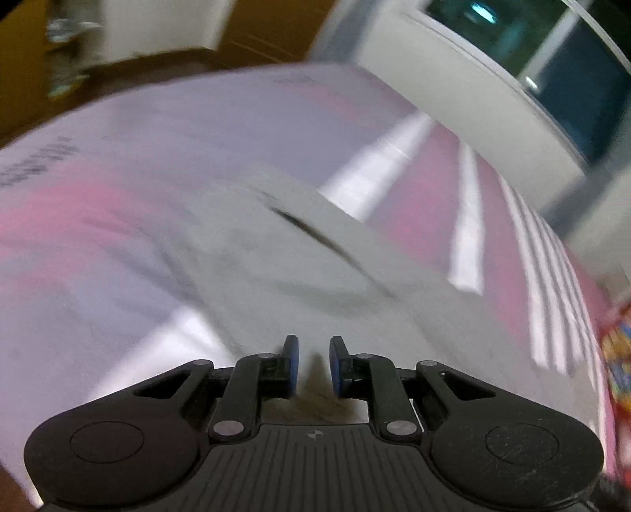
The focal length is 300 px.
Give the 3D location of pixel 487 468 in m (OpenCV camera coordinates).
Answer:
(0.035, 0.038, 0.043)

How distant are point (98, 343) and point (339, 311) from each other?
0.571 feet

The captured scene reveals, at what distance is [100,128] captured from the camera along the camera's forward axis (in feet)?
0.784

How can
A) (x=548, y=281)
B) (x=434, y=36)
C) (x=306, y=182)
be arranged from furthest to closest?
(x=434, y=36)
(x=548, y=281)
(x=306, y=182)

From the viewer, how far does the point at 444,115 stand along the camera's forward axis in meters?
1.612

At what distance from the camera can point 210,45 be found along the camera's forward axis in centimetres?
180.2

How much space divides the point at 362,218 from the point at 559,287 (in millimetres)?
715

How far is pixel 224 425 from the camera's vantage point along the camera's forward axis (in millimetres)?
62

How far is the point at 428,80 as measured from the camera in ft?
4.955

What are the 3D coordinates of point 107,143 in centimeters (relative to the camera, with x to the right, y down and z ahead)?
(-21.9, -14.2, 23.3)

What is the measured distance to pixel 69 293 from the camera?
0.493ft

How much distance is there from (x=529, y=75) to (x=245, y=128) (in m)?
2.068

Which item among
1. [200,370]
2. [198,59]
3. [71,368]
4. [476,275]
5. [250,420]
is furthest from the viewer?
[198,59]

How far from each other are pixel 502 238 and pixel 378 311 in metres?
0.505

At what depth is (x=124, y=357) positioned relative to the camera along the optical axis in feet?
0.493

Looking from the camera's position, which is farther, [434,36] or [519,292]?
[434,36]

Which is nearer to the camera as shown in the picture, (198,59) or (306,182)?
(306,182)

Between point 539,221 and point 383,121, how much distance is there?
32.30 inches

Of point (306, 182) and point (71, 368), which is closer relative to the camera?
point (71, 368)

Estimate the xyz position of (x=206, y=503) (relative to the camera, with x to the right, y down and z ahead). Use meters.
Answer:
(-0.019, 0.039, 0.038)

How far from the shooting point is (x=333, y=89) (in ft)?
2.107

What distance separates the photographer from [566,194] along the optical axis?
1.484 m

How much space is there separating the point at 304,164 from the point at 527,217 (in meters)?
0.907
